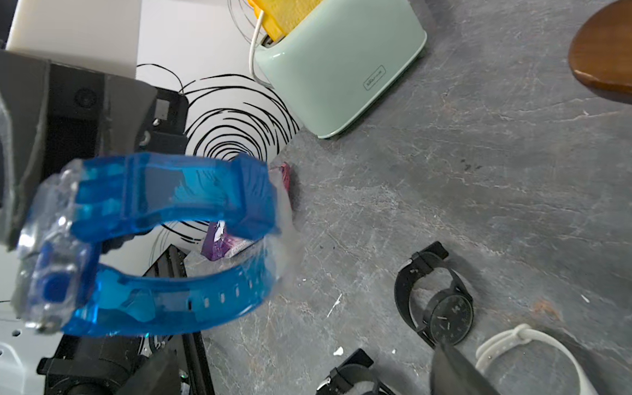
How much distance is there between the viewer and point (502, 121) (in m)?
0.39

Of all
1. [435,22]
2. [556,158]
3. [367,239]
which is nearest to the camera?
[556,158]

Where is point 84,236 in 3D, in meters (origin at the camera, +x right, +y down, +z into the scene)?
(-0.053, 0.008, 0.083)

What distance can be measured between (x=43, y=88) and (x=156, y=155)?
0.06 m

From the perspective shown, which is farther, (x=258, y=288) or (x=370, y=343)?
(x=370, y=343)

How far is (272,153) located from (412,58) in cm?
32.3

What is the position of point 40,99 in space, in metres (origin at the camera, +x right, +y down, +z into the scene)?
(-0.086, -0.029, 0.110)

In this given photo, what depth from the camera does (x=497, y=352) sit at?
26.9 centimetres

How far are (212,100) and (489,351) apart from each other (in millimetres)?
553

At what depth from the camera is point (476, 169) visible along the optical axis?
1.222 feet

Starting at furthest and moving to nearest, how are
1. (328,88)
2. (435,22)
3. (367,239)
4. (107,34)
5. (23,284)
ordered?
(435,22)
(328,88)
(367,239)
(107,34)
(23,284)

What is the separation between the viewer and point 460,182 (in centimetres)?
37.6

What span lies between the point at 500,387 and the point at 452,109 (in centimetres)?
28.5

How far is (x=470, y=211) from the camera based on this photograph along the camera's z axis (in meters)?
0.35

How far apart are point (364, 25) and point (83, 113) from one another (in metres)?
0.42

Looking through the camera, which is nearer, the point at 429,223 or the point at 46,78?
the point at 46,78

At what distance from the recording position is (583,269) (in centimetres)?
27.0

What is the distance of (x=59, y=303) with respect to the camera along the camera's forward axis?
8.3cm

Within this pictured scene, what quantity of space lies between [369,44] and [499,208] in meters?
0.28

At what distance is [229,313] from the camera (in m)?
0.12

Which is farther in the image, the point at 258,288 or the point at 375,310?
the point at 375,310

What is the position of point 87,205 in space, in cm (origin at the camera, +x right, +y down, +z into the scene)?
(-5.3, 0.1, 8.4)

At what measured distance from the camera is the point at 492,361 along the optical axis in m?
0.27
